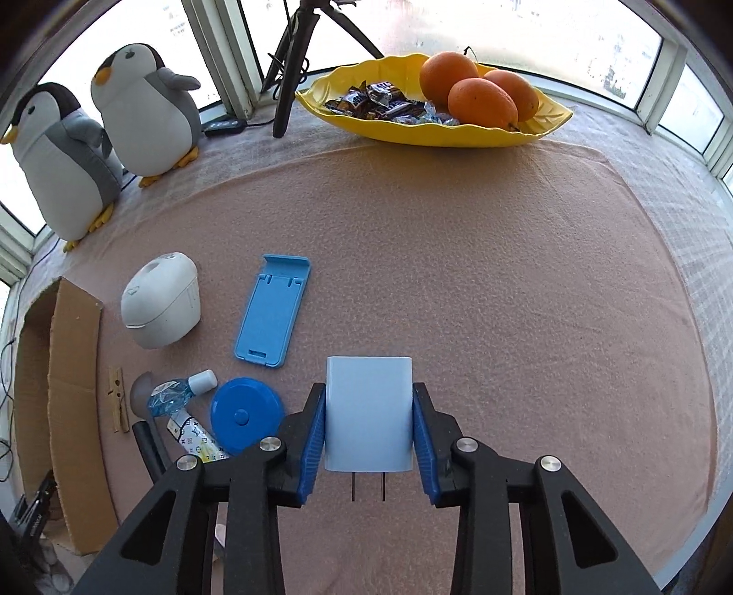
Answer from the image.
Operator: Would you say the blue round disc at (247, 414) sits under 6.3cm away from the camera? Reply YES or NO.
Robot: NO
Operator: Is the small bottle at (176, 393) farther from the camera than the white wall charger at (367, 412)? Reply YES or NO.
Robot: YES
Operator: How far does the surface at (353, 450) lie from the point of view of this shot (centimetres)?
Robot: Around 10.3cm.
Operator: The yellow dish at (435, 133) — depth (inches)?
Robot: 7.2in.
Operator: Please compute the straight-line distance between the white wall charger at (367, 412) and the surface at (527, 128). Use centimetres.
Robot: About 33.7cm.
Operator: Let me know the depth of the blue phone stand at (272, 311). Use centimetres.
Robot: 18.3cm or so.
